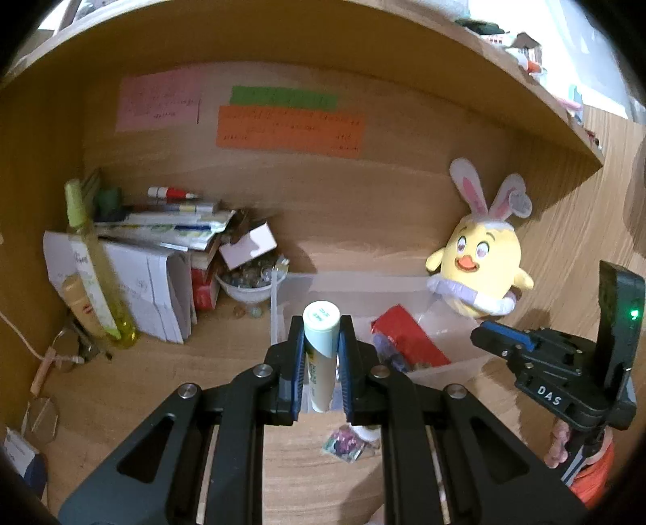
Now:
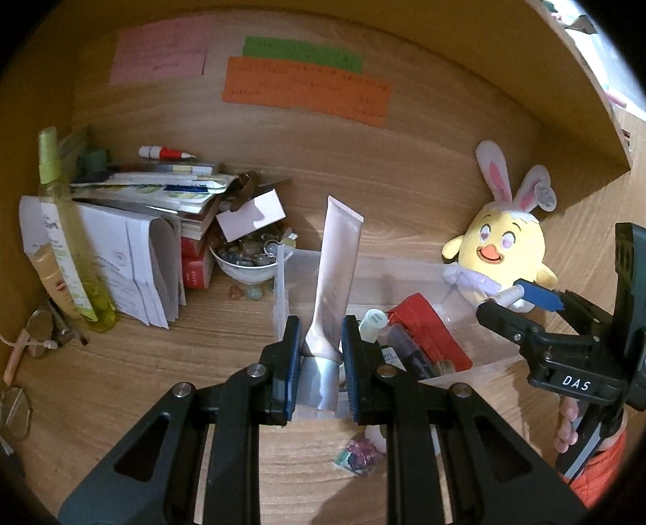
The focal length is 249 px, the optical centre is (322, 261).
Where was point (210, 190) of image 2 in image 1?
[213, 229]
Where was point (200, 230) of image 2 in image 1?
[206, 261]
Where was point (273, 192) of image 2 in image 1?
[265, 225]
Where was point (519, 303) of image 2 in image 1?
[497, 308]
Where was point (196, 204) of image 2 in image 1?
[202, 242]
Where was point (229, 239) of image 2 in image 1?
[231, 267]
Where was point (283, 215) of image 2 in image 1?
[275, 245]
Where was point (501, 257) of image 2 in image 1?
[476, 265]
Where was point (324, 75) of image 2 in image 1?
[303, 117]
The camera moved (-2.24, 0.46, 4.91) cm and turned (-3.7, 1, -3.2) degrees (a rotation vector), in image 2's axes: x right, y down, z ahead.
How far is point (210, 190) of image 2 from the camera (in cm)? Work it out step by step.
Same point in image 1: (213, 229)
Lens distortion: too large to triangulate
Depth by eye ≈ 20.4 cm
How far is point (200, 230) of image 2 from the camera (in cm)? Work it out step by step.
Same point in image 1: (206, 261)
Lens distortion: too large to triangulate
Depth by eye ≈ 22.5 cm
